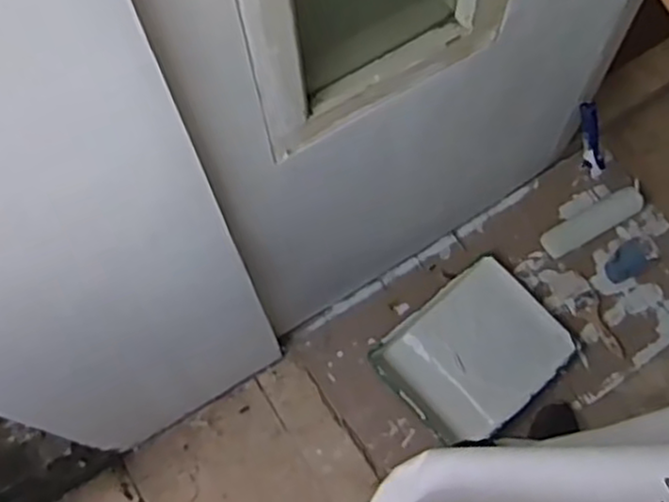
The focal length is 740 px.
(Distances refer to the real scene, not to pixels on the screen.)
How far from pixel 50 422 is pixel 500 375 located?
809mm

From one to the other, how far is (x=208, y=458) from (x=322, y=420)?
0.757 ft

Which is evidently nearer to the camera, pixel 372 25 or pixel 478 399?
pixel 372 25

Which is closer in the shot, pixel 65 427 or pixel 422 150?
pixel 65 427

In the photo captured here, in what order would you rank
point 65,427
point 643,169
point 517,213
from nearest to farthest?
point 65,427 → point 517,213 → point 643,169

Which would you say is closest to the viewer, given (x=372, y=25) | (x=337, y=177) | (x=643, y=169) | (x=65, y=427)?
(x=372, y=25)

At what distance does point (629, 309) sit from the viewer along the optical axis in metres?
1.497

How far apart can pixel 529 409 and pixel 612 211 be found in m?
0.469

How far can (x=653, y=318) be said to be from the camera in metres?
1.483

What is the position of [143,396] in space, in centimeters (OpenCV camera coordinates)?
(-31.9, 24.3, 125.0)

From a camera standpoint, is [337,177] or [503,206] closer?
[337,177]

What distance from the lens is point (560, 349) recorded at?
4.698 feet

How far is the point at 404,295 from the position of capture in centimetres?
153.6

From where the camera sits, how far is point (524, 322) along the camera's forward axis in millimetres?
1454

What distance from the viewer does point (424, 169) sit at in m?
1.452

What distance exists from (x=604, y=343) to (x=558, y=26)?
2.040 feet

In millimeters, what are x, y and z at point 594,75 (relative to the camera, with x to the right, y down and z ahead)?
(475, -320, 1343)

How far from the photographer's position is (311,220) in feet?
4.739

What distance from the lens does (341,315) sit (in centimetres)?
152.6

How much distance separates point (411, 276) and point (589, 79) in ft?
1.697

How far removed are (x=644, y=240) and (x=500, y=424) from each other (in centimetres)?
50.2

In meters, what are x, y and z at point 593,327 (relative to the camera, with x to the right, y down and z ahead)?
(0.523, 0.154, 1.471)

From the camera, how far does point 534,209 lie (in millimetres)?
1563
